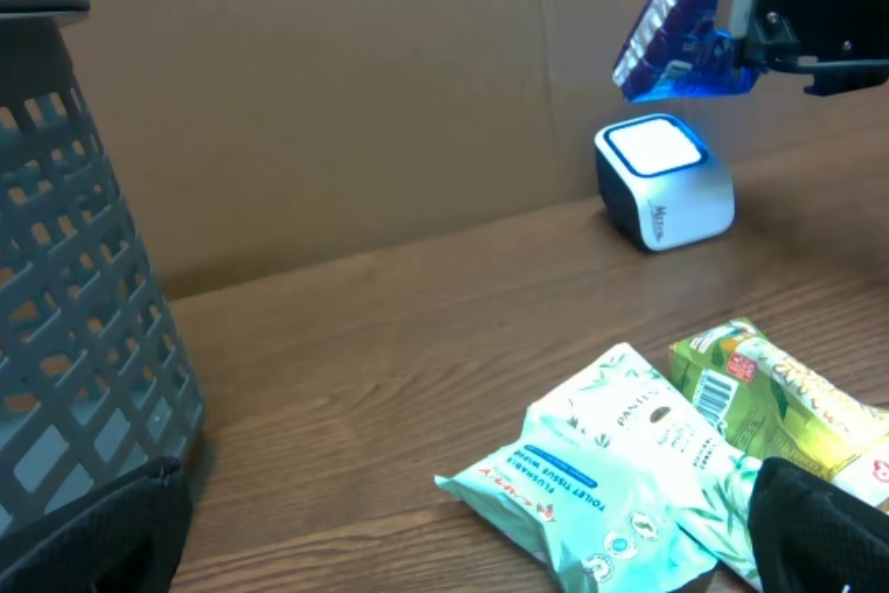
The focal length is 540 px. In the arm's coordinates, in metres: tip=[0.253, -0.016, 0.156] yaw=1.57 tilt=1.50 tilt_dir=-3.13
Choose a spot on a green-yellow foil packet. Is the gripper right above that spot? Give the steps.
Green-yellow foil packet: at (779, 412)
Where the gripper would land: below the picture
Error right in the picture ≈ 0.130 m
Error up in the picture ≈ 0.123 m
Picture right, in the arm's axes = (cos(yaw), sin(yaw)) = (cos(1.57), sin(1.57)) = (0.001, 1.000)
Picture up, in the arm's axes = (-sin(yaw), cos(yaw)) = (-1.000, 0.001)
Move = error right × picture right + error up × picture up = 0.130 × (0.001, 1.000) + 0.123 × (-1.000, 0.001) = (-0.123, 0.130) m
New position = tip + move = (0.253, -0.016) + (-0.123, 0.130) = (0.130, 0.114) m
Distance to move = √((-0.123)² + 0.130²) = 0.179 m
Lined up (within 0.02 m)? 0.179 ≥ 0.02, so no
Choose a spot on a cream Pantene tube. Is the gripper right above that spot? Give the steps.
Cream Pantene tube: at (618, 402)
Where the gripper would land: below the picture
Error right in the picture ≈ 0.063 m
Error up in the picture ≈ 0.159 m
Picture right, in the arm's axes = (cos(yaw), sin(yaw)) = (cos(1.57), sin(1.57)) = (0.001, 1.000)
Picture up, in the arm's axes = (-sin(yaw), cos(yaw)) = (-1.000, 0.001)
Move = error right × picture right + error up × picture up = 0.063 × (0.001, 1.000) + 0.159 × (-1.000, 0.001) = (-0.159, 0.063) m
New position = tip + move = (0.253, -0.016) + (-0.159, 0.063) = (0.094, 0.047) m
Distance to move = √((-0.159)² + 0.063²) = 0.171 m
Lined up (within 0.02 m)? 0.171 ≥ 0.02, so no
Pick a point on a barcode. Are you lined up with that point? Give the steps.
Barcode: at (716, 387)
Where the gripper would land: below the picture
Error right in the picture ≈ 0.115 m
Error up in the picture ≈ 0.157 m
Picture right, in the arm's axes = (cos(yaw), sin(yaw)) = (cos(1.57), sin(1.57)) = (0.001, 1.000)
Picture up, in the arm's axes = (-sin(yaw), cos(yaw)) = (-1.000, 0.001)
Move = error right × picture right + error up × picture up = 0.115 × (0.001, 1.000) + 0.157 × (-1.000, 0.001) = (-0.157, 0.115) m
New position = tip + move = (0.253, -0.016) + (-0.157, 0.115) = (0.096, 0.099) m
Distance to move = √((-0.157)² + 0.115²) = 0.195 m
Lined up (within 0.02 m)? 0.195 ≥ 0.02, so no
